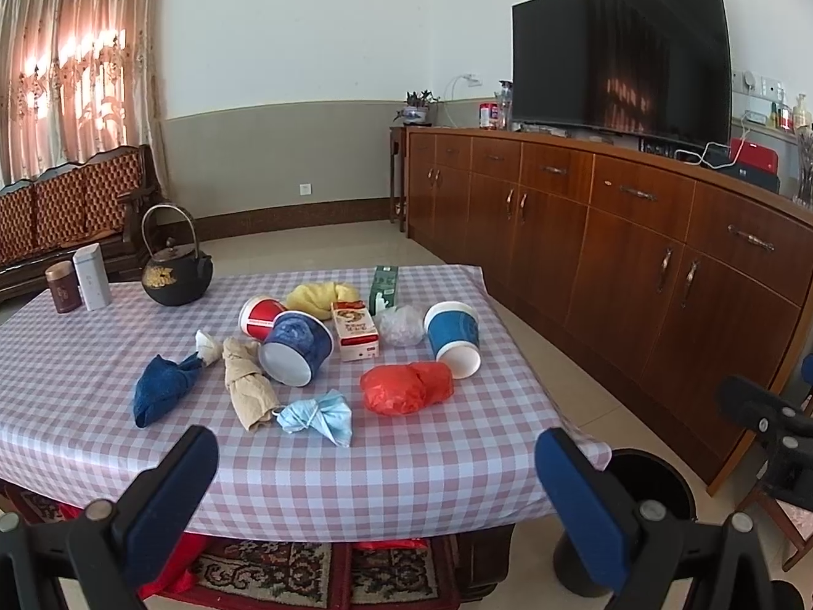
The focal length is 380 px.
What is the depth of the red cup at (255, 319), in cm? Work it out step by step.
Real span ≈ 6.3 cm
Edge pixels: (246, 333), (271, 297)
Span in the image = √((271 − 246)² + (333 − 297)²) = 44 px
Depth = focal length × real span / span in the image = 380 × 6.3 / 44 = 54.4 cm
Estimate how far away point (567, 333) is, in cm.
124.3
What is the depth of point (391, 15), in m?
2.241
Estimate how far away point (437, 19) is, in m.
2.205
